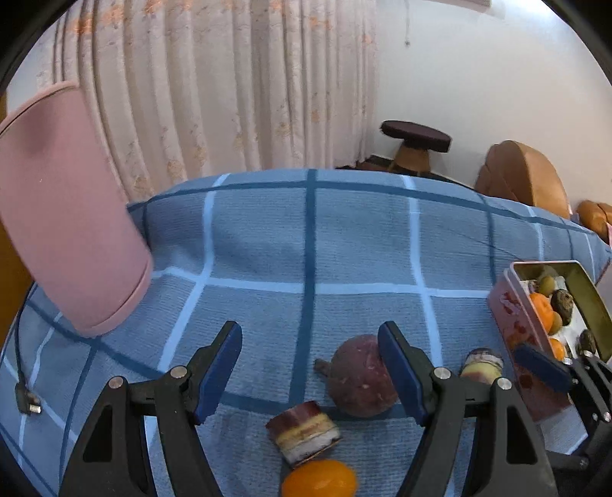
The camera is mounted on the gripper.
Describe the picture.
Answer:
Black gripper fingers reach over a cloth-covered table holding a pink cylinder, a purple round object, an orange object, banded brown and cream pieces and a box of small items, with a curtain and a stool behind.
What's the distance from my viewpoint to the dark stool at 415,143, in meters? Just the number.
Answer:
1.576
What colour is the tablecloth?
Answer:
Blue, with lighter and darker stripes
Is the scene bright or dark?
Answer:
Fairly bright
